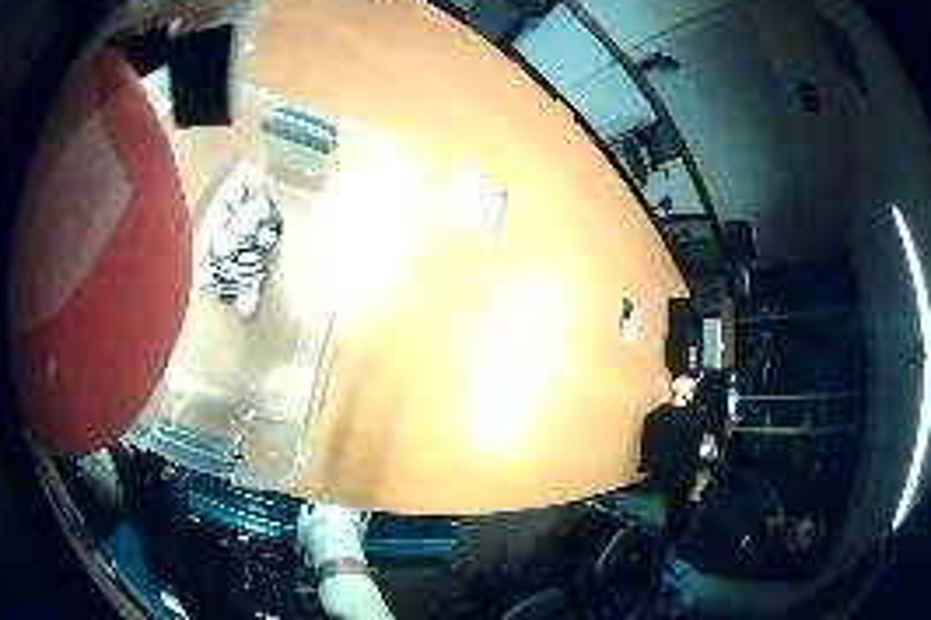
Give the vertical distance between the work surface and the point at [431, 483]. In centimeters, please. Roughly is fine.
0 cm
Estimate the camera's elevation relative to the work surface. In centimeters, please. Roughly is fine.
48 cm
